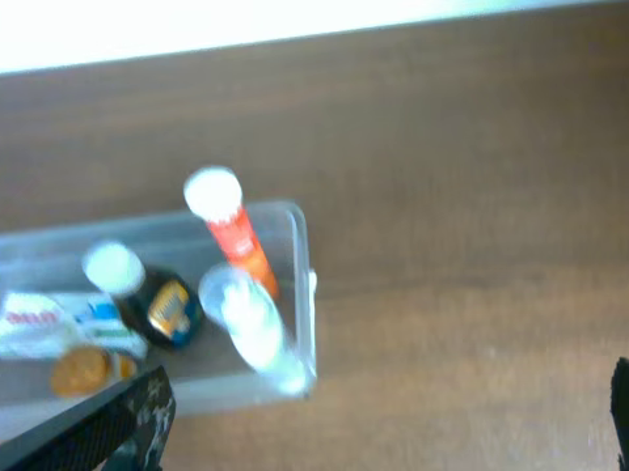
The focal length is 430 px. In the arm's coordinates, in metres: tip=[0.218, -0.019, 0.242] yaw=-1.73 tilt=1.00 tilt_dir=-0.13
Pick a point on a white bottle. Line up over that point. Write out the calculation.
White bottle: at (240, 308)
Going straight down, the gripper lands at: (389, 470)
Gap right in the image ≈ -0.083 m
Gap up in the image ≈ 0.073 m
Image right, in the arm's axes = (cos(yaw), sin(yaw)) = (cos(-1.73), sin(-1.73)) = (-0.159, -0.987)
Image up, in the arm's axes = (-sin(yaw), cos(yaw)) = (0.987, -0.159)
Move = gap right × image right + gap up × image up = -0.083 × (-0.159, -0.987) + 0.073 × (0.987, -0.159) = (0.085, 0.070) m
New position = tip + move = (0.218, -0.019) + (0.085, 0.070) = (0.303, 0.051) m
Length of the move = √(0.085² + 0.070²) = 0.110 m
Already lined up (within 0.02 m)? 0.110 ≥ 0.02, so no
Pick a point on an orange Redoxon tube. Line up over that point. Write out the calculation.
Orange Redoxon tube: at (211, 189)
Going straight down, the gripper lands at: (389, 470)
Gap right in the image ≈ -0.112 m
Gap up in the image ≈ 0.150 m
Image right, in the arm's axes = (cos(yaw), sin(yaw)) = (cos(-1.73), sin(-1.73)) = (-0.159, -0.987)
Image up, in the arm's axes = (-sin(yaw), cos(yaw)) = (0.987, -0.159)
Move = gap right × image right + gap up × image up = -0.112 × (-0.159, -0.987) + 0.150 × (0.987, -0.159) = (0.166, 0.087) m
New position = tip + move = (0.218, -0.019) + (0.166, 0.087) = (0.384, 0.068) m
Length of the move = √(0.166² + 0.087²) = 0.187 m
Already lined up (within 0.02 m)? 0.187 ≥ 0.02, so no
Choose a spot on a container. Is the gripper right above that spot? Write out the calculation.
Container: at (28, 261)
Going straight down, the gripper lands at: (389, 470)
Gap right in the image ≈ -0.297 m
Gap up in the image ≈ 0.145 m
Image right, in the arm's axes = (cos(yaw), sin(yaw)) = (cos(-1.73), sin(-1.73)) = (-0.159, -0.987)
Image up, in the arm's axes = (-sin(yaw), cos(yaw)) = (0.987, -0.159)
Move = gap right × image right + gap up × image up = -0.297 × (-0.159, -0.987) + 0.145 × (0.987, -0.159) = (0.190, 0.270) m
New position = tip + move = (0.218, -0.019) + (0.190, 0.270) = (0.408, 0.251) m
Length of the move = √(0.190² + 0.270²) = 0.330 m
Lined up (within 0.02 m)? 0.330 ≥ 0.02, so no
